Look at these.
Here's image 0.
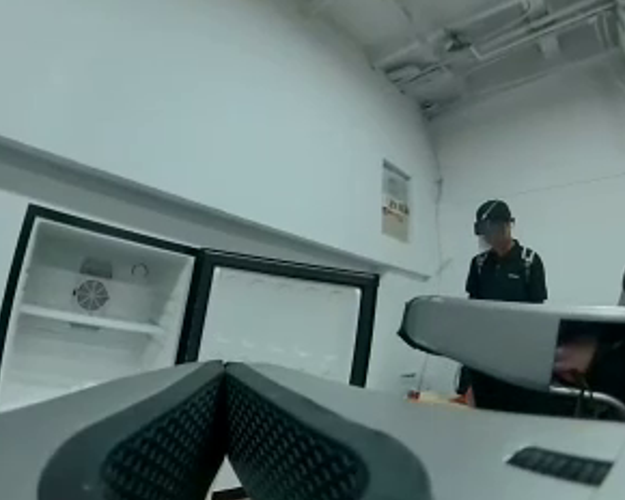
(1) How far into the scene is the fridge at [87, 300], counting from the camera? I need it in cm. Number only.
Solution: 72.2
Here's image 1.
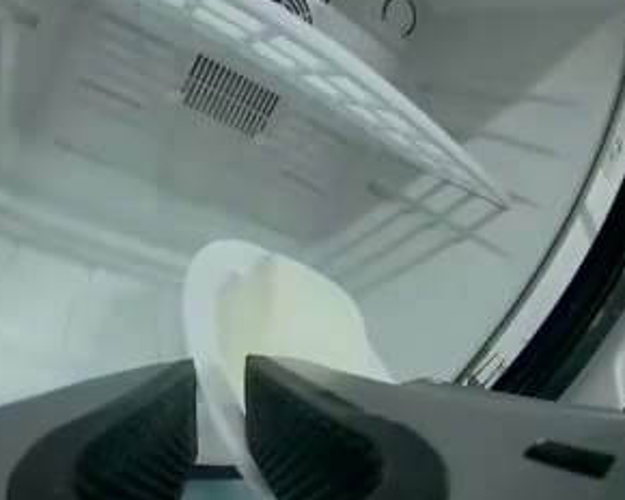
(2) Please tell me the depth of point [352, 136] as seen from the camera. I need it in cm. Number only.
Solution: 32.8
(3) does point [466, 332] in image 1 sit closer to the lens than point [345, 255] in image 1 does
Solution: Yes.
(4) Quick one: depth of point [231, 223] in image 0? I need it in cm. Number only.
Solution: 147.8
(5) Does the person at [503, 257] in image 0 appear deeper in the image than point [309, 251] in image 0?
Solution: No.
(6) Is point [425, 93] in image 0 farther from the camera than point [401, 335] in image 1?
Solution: Yes.
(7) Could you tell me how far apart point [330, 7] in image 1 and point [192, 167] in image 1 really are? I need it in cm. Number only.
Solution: 19.7
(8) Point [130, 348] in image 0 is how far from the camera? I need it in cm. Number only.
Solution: 80.8
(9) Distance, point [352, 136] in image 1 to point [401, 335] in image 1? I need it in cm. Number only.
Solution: 19.5
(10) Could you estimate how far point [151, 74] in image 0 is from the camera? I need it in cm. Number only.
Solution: 106.9
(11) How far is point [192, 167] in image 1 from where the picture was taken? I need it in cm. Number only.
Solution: 27.1
